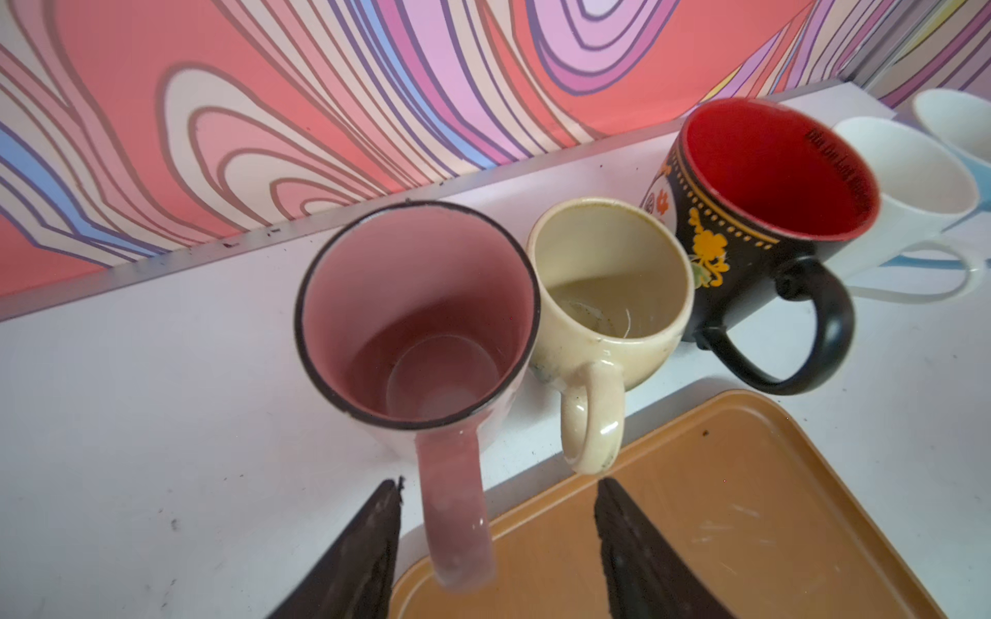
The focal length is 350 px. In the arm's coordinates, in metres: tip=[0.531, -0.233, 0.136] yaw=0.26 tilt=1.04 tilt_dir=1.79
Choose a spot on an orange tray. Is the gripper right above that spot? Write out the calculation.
Orange tray: pixel (728, 478)
Going straight down, the gripper lands at: (492, 508)
Gap right in the image: about 0.150 m
Gap up in the image: about 0.022 m
Image right, in the arm's axes = (cos(yaw), sin(yaw)) = (cos(0.26), sin(0.26)) = (0.966, 0.257)
Image up, in the arm's axes = (-sin(yaw), cos(yaw)) = (-0.257, 0.966)
Move = gap right * image right + gap up * image up = 0.150 * (0.966, 0.257) + 0.022 * (-0.257, 0.966) = (0.139, 0.060) m
Goal = tip + move = (0.531, -0.233) + (0.139, 0.060) = (0.670, -0.173) m
Length of the move = sqrt(0.139^2 + 0.060^2) = 0.151 m
Lined up (within 0.02 m)? 0.151 >= 0.02, so no
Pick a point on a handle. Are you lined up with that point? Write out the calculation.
Handle: pixel (593, 398)
Going straight down, the gripper lands at: (492, 508)
Gap right in the image: about 0.046 m
Gap up in the image: about 0.042 m
Image right, in the arm's axes = (cos(yaw), sin(yaw)) = (cos(0.26), sin(0.26)) = (0.966, 0.257)
Image up, in the arm's axes = (-sin(yaw), cos(yaw)) = (-0.257, 0.966)
Move = gap right * image right + gap up * image up = 0.046 * (0.966, 0.257) + 0.042 * (-0.257, 0.966) = (0.034, 0.052) m
Goal = tip + move = (0.531, -0.233) + (0.034, 0.052) = (0.565, -0.181) m
Length of the move = sqrt(0.034^2 + 0.052^2) = 0.062 m
Lined up (within 0.02 m)? 0.062 >= 0.02, so no
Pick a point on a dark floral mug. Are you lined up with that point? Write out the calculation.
Dark floral mug: pixel (765, 194)
Going straight down, the gripper lands at: (492, 508)
Gap right in the image: about 0.177 m
Gap up in the image: about 0.168 m
Image right, in the arm's axes = (cos(yaw), sin(yaw)) = (cos(0.26), sin(0.26)) = (0.966, 0.257)
Image up, in the arm's axes = (-sin(yaw), cos(yaw)) = (-0.257, 0.966)
Move = gap right * image right + gap up * image up = 0.177 * (0.966, 0.257) + 0.168 * (-0.257, 0.966) = (0.128, 0.208) m
Goal = tip + move = (0.531, -0.233) + (0.128, 0.208) = (0.659, -0.025) m
Length of the move = sqrt(0.128^2 + 0.208^2) = 0.244 m
Lined up (within 0.02 m)? 0.244 >= 0.02, so no
